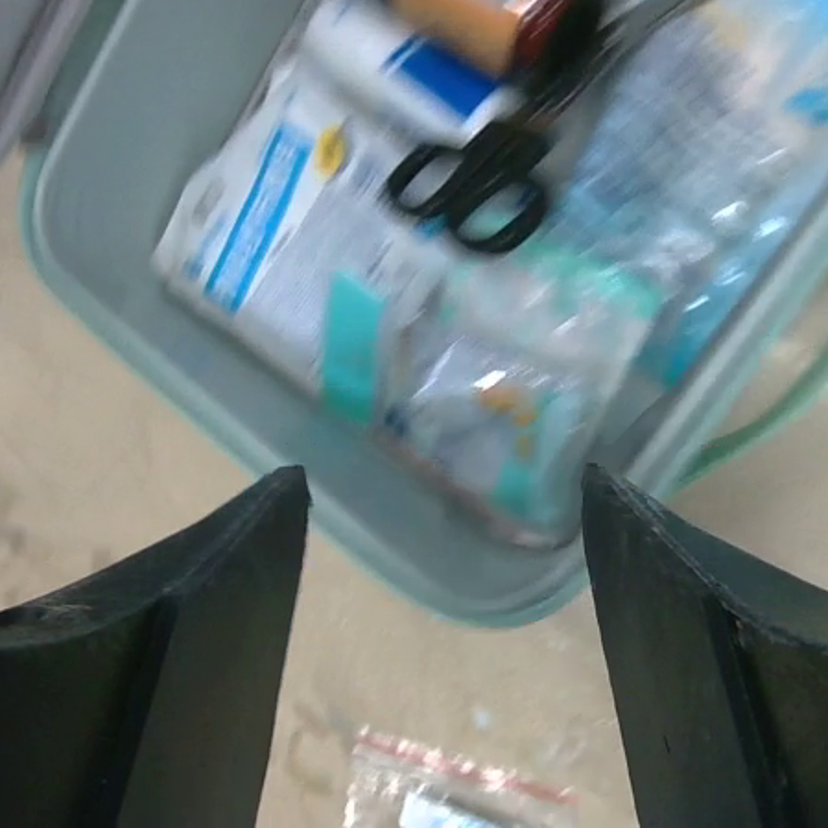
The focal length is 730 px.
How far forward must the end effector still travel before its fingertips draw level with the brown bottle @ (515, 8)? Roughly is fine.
15 cm.

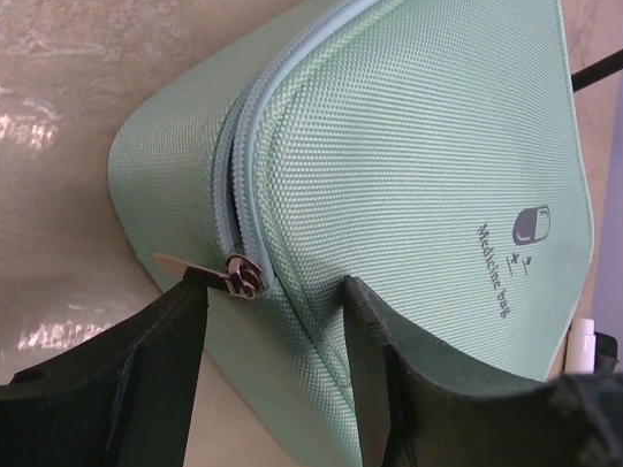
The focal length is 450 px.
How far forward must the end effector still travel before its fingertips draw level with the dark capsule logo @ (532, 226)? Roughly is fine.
7 cm.

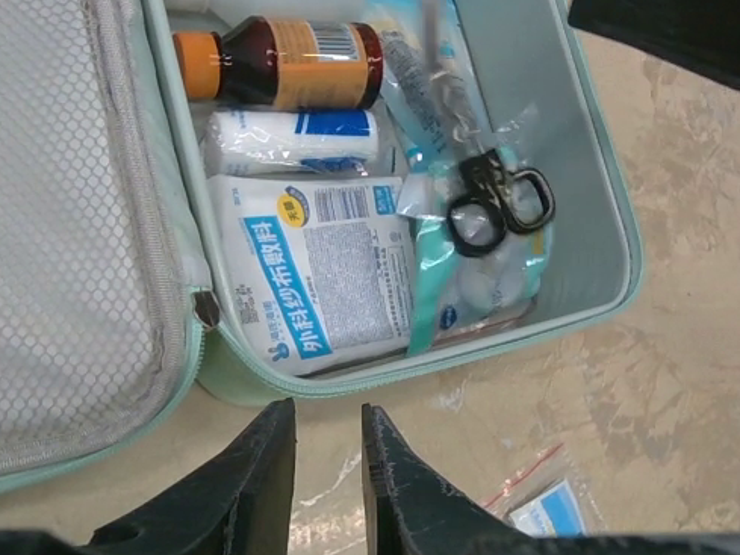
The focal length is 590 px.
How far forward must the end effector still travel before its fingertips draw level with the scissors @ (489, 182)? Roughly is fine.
18 cm.

